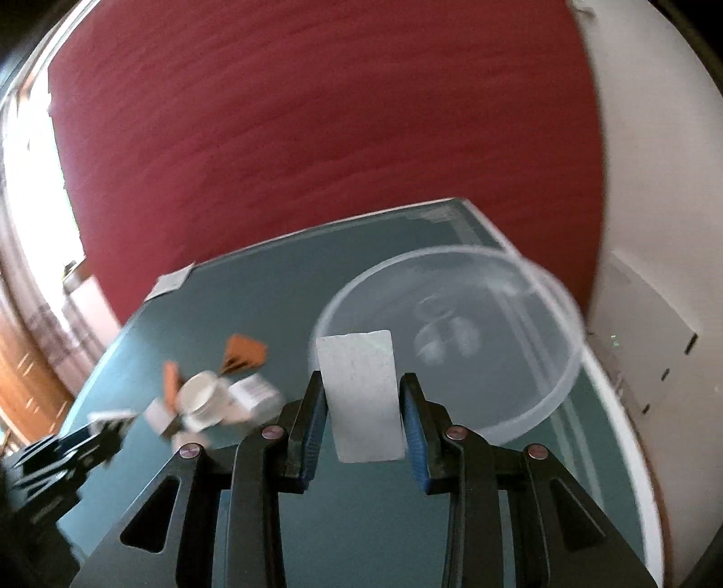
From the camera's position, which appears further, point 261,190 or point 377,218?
point 261,190

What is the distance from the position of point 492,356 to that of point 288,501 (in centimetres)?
19.6

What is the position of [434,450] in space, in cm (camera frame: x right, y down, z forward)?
(2.1, 4.2, 7.0)

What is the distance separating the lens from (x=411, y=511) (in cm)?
13.7

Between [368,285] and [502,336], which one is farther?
[368,285]

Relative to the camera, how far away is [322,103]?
1.492 ft

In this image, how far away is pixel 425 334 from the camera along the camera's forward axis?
0.251m

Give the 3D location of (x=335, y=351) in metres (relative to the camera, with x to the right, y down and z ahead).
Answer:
(-0.011, 0.019, 0.112)

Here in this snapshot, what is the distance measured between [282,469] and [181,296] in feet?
1.816

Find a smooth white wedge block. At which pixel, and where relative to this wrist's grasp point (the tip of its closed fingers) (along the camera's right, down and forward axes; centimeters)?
(363, 396), offset (0.0, 0.1, -1.9)

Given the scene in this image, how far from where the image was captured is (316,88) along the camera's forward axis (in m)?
0.435

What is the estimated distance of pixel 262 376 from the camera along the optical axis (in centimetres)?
26.5

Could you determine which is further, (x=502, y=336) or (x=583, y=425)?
(x=502, y=336)

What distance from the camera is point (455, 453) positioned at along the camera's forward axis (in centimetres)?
6.9

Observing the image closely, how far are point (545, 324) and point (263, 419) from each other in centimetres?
25.4

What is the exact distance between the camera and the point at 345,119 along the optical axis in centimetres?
47.7

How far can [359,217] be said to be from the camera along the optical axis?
541 mm

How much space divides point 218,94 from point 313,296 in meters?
0.521

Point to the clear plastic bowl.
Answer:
[533,407]
